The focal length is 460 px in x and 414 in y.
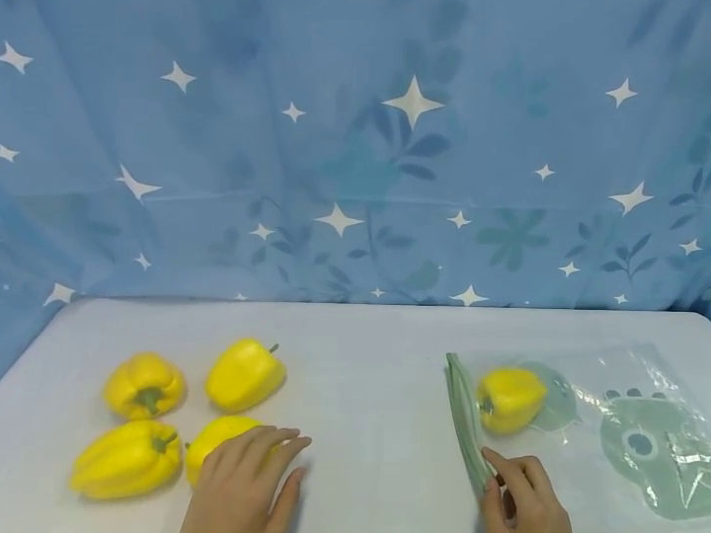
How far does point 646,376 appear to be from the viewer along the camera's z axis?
0.59 m

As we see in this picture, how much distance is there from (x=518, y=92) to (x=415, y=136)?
0.403 ft

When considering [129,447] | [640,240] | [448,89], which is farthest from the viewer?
[640,240]

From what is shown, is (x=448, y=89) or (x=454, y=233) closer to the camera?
(x=448, y=89)

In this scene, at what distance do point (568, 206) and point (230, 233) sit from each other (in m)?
0.45

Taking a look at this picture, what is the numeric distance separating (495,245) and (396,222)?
140 millimetres

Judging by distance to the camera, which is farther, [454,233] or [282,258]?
[282,258]

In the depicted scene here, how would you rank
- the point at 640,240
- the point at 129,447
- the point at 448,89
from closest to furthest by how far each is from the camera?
the point at 448,89 < the point at 129,447 < the point at 640,240

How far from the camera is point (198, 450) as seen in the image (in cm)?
51.9

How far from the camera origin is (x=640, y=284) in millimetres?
653

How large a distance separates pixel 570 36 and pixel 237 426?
0.56 meters

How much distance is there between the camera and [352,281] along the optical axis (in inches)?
28.63

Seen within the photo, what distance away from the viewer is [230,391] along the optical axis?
60.7cm

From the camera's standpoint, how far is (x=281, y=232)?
2.191ft

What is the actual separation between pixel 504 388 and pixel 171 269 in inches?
19.50

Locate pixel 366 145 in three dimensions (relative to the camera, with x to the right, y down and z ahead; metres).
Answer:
(0.013, -0.154, 0.532)

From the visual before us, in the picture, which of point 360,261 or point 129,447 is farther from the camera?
point 360,261

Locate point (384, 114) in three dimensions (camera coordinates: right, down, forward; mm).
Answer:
(31, -182, 497)

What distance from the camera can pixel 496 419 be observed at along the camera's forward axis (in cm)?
52.7

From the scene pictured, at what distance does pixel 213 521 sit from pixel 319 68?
46.3 cm

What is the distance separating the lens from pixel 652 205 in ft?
1.77

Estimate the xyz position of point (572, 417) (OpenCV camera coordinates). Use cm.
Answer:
(27.7, 21.8, 56.4)

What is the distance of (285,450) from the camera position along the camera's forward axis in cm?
49.0
